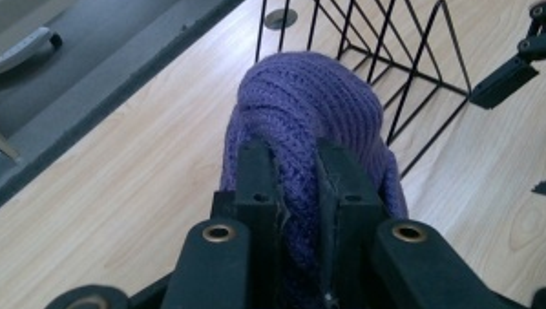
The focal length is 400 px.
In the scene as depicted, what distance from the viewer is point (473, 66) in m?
0.45

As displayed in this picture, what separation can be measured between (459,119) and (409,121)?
48mm

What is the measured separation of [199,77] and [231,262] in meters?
0.49

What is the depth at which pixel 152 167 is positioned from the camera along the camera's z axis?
45.7 cm

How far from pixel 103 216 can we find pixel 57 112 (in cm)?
123.4

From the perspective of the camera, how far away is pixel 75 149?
0.50 metres

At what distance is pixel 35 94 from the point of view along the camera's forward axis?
155.4 cm

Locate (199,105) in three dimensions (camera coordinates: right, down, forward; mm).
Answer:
(-94, -63, 500)

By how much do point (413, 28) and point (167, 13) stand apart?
1420 millimetres

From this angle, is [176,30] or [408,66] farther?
[176,30]

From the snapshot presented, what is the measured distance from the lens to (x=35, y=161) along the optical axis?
133.3cm

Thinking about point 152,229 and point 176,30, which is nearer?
point 152,229

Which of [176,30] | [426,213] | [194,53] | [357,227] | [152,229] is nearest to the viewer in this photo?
[357,227]

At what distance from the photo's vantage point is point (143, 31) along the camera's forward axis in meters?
1.64

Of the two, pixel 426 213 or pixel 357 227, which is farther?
pixel 426 213

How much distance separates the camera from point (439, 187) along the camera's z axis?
37.6 centimetres

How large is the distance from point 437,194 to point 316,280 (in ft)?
1.02

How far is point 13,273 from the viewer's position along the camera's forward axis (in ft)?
1.35

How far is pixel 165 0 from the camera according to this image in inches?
68.89

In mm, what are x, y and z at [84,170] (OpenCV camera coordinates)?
(-233, 20, 476)

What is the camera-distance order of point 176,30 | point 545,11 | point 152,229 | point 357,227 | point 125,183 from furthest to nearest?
point 176,30, point 125,183, point 152,229, point 545,11, point 357,227

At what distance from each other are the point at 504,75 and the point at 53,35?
188.5cm

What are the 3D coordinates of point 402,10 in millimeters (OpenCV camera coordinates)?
(168, -189, 523)
